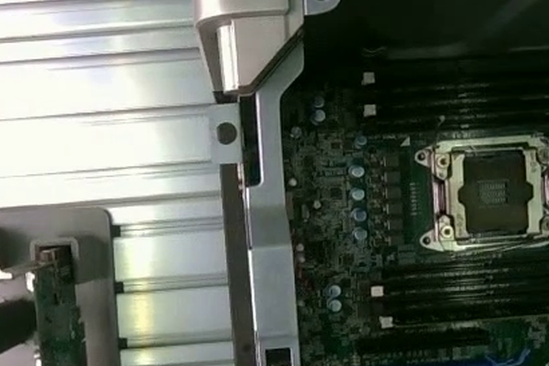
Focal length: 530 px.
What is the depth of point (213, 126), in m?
0.217
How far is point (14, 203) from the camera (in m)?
0.370
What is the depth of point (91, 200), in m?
0.369
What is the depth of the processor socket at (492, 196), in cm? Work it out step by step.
True size ≈ 7.1 cm
Edges: (489, 138), (495, 244)
Size in pixels = √((495 - 489)² + (244 - 138)²) = 106 px
Depth = focal length × true size / size in pixels = 530 × 7.1 / 106 = 35.5 cm
